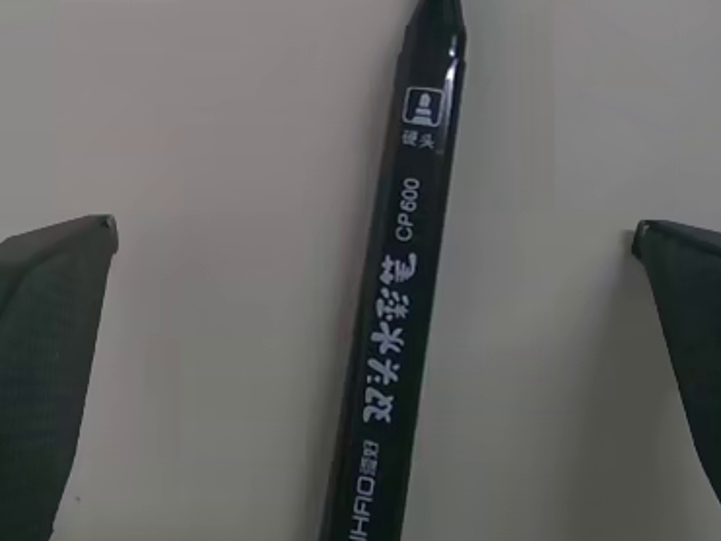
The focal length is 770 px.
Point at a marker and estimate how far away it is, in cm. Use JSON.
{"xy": [391, 357], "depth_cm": 10.3}
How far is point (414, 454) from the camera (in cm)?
11.2
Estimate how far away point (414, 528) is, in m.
0.11
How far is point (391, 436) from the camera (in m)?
0.10
